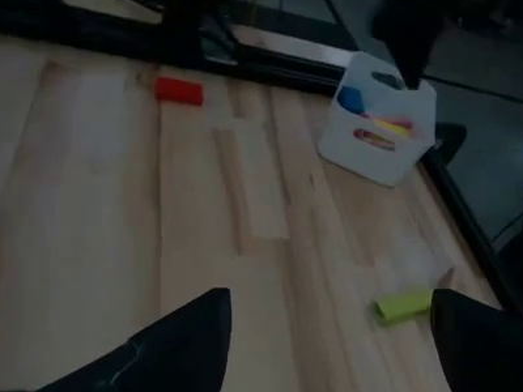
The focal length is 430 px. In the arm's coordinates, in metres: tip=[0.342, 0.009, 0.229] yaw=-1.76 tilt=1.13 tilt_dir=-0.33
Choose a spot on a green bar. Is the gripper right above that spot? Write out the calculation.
Green bar: at (402, 307)
Where the gripper would land: below the image
Offset right in the image: about 0.171 m
Offset up in the image: about 0.177 m
Image right, in the arm's axes = (cos(yaw), sin(yaw)) = (cos(-1.76), sin(-1.76)) = (-0.188, -0.982)
Image up, in the arm's axes = (-sin(yaw), cos(yaw)) = (0.982, -0.188)
Move = offset right * image right + offset up * image up = 0.171 * (-0.188, -0.982) + 0.177 * (0.982, -0.188) = (0.142, -0.201) m
Target = tip + move = (0.342, 0.009) + (0.142, -0.201) = (0.484, -0.192) m
Length of the move = sqrt(0.142^2 + (-0.201)^2) = 0.246 m
Lined up (within 0.02 m)? 0.246 >= 0.02, so no
